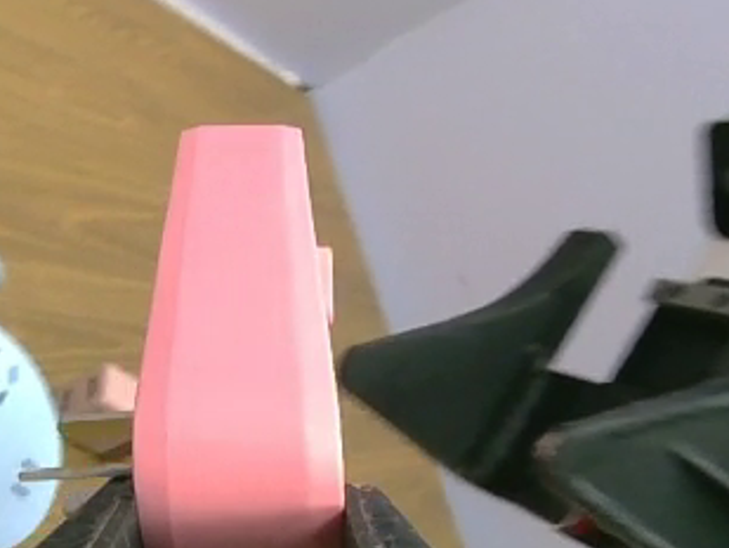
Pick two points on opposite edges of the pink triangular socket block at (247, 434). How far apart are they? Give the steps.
True size ≈ 2.9 cm
Edge pixels: (135, 434), (338, 434)
Apparent size = 338 - 135 = 203 px
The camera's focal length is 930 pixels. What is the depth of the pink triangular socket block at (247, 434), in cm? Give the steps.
Distance from the camera = focal length * true size / apparent size = 930 * 2.9 / 203 = 13.3 cm
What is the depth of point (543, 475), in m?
0.201
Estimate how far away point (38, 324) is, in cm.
47.3
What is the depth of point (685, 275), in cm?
81.5
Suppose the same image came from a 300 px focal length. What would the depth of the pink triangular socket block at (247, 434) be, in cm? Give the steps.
Distance from the camera = focal length * true size / apparent size = 300 * 2.9 / 203 = 4.3 cm
